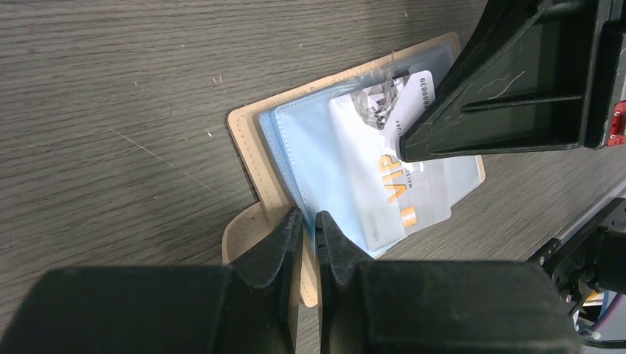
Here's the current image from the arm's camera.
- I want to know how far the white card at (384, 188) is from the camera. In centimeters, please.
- In camera coordinates, the white card at (384, 188) has a depth of 17.2 cm.
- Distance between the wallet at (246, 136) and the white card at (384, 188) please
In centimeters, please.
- The distance from the wallet at (246, 136) to the white card at (384, 188) is 7.9 cm.
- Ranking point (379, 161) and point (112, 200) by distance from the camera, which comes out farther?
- Between point (379, 161) and point (112, 200), the object deeper in the scene is point (379, 161).
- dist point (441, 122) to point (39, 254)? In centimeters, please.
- From point (441, 122) to point (39, 254) it is 17.0 cm.
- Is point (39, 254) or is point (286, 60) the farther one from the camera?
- Checking point (39, 254) against point (286, 60), the farther from the camera turns out to be point (286, 60).
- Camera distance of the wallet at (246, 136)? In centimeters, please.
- In this image, the depth of the wallet at (246, 136) is roughly 13.9 cm.
